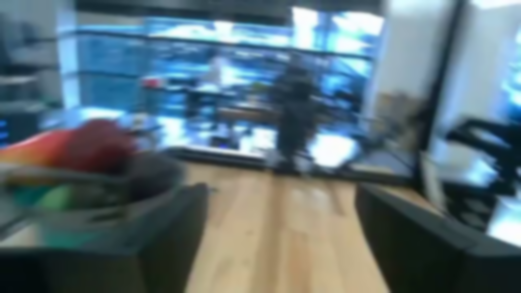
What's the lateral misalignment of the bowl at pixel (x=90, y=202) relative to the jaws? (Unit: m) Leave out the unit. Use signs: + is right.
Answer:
-0.180
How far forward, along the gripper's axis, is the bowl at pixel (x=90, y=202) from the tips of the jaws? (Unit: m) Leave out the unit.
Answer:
0.127
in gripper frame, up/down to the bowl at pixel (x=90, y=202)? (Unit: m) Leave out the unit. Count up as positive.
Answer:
-0.082
